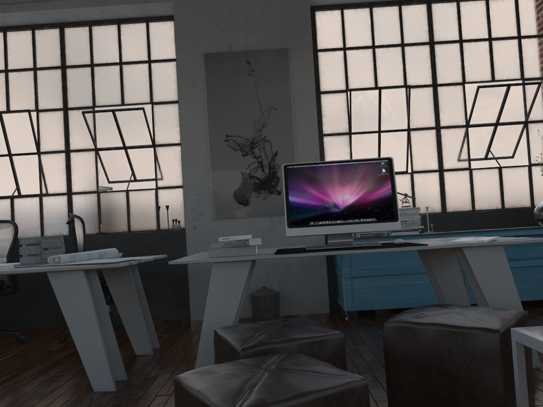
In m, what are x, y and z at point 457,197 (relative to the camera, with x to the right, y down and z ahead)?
(1.94, -0.19, 4.90)

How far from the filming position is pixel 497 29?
4948mm

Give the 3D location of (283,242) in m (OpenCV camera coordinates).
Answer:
(0.12, 0.25, 4.59)

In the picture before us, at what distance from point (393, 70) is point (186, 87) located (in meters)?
2.16

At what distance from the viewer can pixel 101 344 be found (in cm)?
259

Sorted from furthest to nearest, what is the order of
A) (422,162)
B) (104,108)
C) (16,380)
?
(104,108)
(422,162)
(16,380)

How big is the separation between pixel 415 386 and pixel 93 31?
15.7ft

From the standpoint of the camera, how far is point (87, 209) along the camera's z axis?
4.95 m

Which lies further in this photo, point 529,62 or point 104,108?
point 104,108

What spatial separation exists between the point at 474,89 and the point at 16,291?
1340 inches

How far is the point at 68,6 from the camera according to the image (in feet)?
15.4

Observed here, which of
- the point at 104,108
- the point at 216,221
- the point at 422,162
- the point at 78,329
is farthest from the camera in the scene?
the point at 104,108

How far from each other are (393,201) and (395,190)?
0.23ft

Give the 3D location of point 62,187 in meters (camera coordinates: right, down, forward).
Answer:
(-2.21, -0.31, 4.96)

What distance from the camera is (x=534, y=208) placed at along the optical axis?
4.73 meters

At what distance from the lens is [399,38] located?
4.96 m

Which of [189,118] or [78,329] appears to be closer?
[78,329]

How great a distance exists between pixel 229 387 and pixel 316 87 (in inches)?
162

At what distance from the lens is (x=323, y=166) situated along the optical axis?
3023 mm

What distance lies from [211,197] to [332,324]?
1.67 metres

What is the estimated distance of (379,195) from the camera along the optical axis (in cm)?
296

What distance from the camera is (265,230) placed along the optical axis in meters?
4.60

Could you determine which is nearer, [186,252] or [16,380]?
[16,380]
